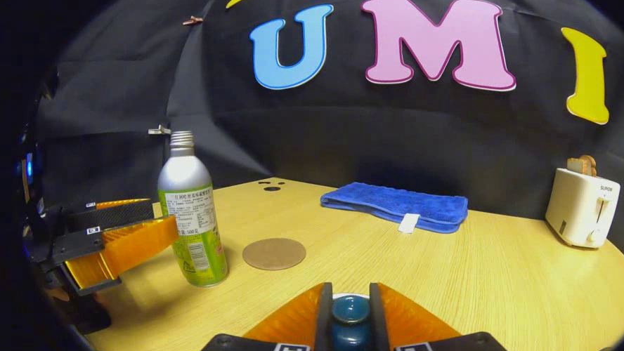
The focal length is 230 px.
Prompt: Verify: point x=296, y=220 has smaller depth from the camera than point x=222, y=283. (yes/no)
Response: no

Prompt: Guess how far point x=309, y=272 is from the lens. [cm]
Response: 28.8

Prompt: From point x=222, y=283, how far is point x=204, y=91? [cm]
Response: 89.0

